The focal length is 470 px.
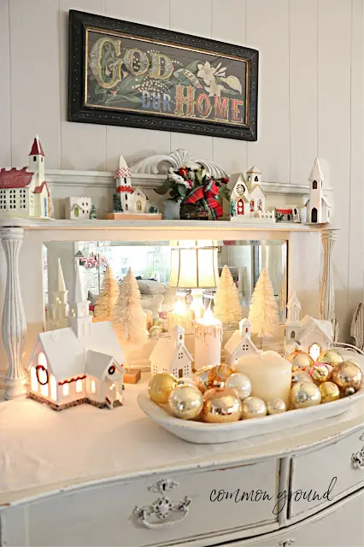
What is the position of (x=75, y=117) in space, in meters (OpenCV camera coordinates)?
(-0.33, -0.48, 1.43)

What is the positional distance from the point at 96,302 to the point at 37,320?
19cm

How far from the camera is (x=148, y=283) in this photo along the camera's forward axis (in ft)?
5.03

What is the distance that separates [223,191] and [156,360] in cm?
61

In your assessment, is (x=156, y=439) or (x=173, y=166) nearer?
(x=156, y=439)

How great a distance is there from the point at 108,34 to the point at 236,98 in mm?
494

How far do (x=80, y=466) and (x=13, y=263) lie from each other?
1.96ft

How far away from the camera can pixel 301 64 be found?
181cm

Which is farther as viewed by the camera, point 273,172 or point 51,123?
point 273,172

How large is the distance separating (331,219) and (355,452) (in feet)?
3.29

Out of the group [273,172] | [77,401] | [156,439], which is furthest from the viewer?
[273,172]

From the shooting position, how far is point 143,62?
1516 millimetres

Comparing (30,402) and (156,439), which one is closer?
(156,439)

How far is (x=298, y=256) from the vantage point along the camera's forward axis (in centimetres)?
179

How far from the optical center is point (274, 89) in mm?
1767

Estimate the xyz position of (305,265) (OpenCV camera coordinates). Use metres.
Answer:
(0.48, -0.03, 1.81)

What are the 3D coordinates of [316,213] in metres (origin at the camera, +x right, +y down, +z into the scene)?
(0.49, -0.22, 1.70)

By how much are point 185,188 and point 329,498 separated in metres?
0.95

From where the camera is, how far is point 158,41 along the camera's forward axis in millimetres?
1531

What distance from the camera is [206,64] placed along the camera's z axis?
1616 mm

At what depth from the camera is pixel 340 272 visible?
1.94m

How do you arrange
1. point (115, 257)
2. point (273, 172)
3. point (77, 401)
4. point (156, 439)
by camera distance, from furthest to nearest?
1. point (273, 172)
2. point (115, 257)
3. point (77, 401)
4. point (156, 439)

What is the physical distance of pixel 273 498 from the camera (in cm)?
104
